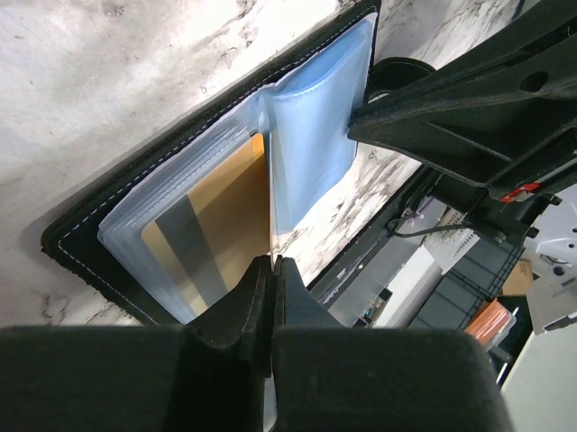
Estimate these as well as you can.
distance from camera to the spot at pixel [11, 177]? In inches, please. Number only. 3.2
distance from camera to the spot at pixel [53, 299]? In inches, please. Number only. 4.4
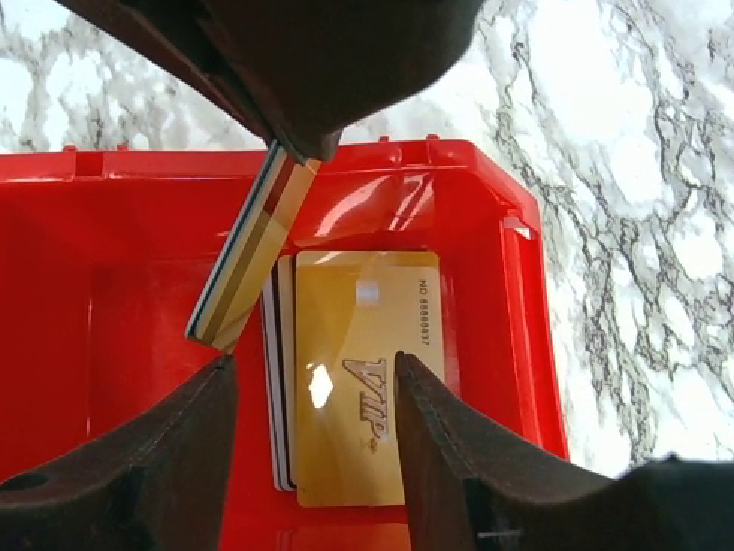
distance from camera to the spot at pixel [733, 118]? In inches, please. Number only. 10.9
distance from camera to the spot at pixel [272, 357]? In inches, please. Number only. 8.5
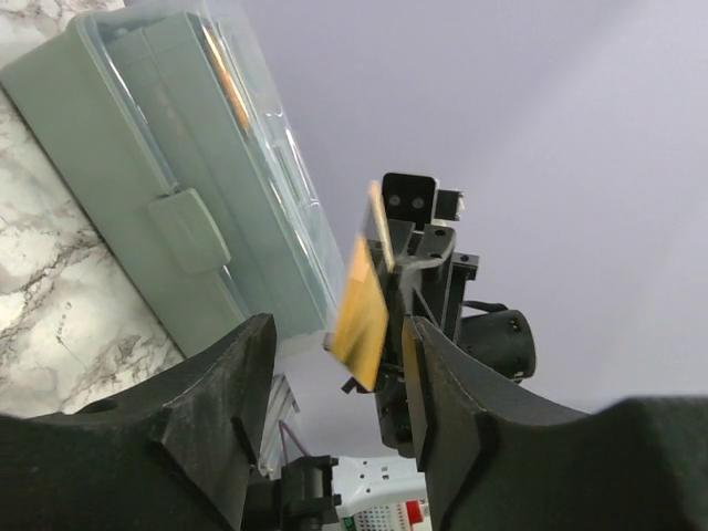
distance from camera to the spot at pixel [322, 80]? In inches, please. Number only. 28.3
distance from camera to the spot at pixel [532, 93]? In inches, please. Number only. 26.0
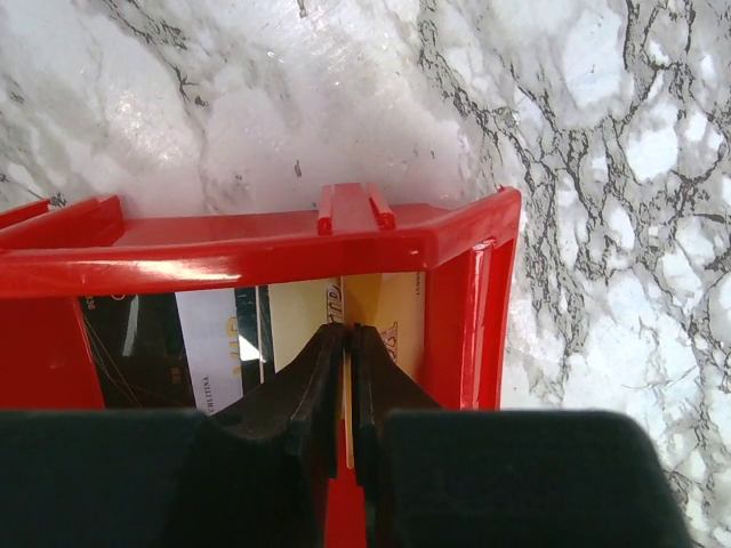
distance from camera to the spot at pixel [222, 502]? In inches, please. Number only. 1.8
distance from camera to the spot at pixel [197, 164]? In inches, please. Number only. 6.5
